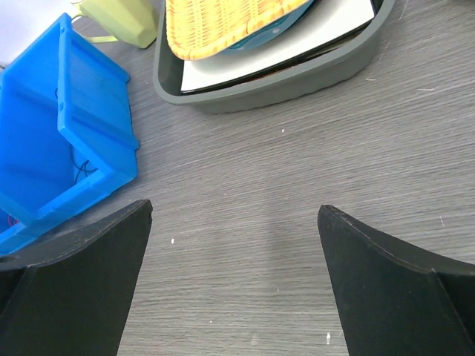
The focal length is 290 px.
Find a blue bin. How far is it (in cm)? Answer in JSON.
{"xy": [71, 174], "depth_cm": 45.1}
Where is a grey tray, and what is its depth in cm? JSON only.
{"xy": [337, 66], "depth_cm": 25.0}
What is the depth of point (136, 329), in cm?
31.6
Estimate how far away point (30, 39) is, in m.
0.715
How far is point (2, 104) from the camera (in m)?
0.403
